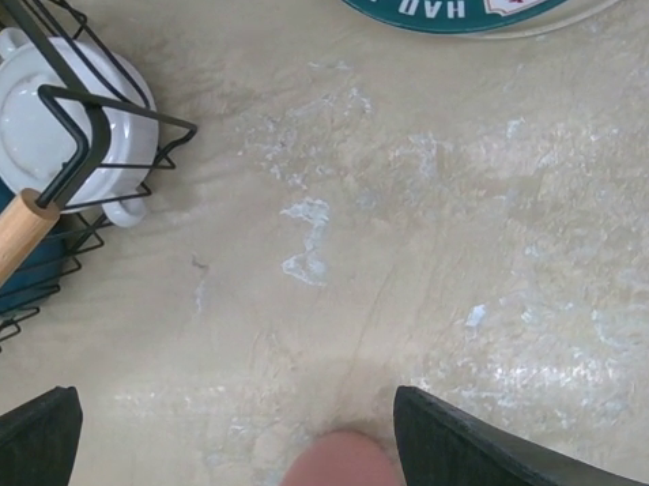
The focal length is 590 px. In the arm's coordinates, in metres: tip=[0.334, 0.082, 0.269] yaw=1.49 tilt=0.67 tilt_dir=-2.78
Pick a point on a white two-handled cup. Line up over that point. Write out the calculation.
White two-handled cup: at (29, 139)
Spot straight below the gripper: (360, 253)
Offset right in the image ~ -0.193 m
Offset up in the image ~ 0.075 m
Image right, in the arm's axes = (cos(yaw), sin(yaw)) = (cos(1.49), sin(1.49)) = (0.081, 0.997)
Image up, in the arm's axes = (-sin(yaw), cos(yaw)) = (-0.997, 0.081)
Move = offset right * image right + offset up * image up = -0.193 * (0.081, 0.997) + 0.075 * (-0.997, 0.081) = (-0.090, -0.186) m
Goal = tip + move = (0.334, 0.082) + (-0.090, -0.186) = (0.244, -0.104) m
Distance to move = sqrt((-0.090)**2 + (-0.186)**2) = 0.207 m
Already lined up (within 0.02 m)? 0.207 >= 0.02, so no
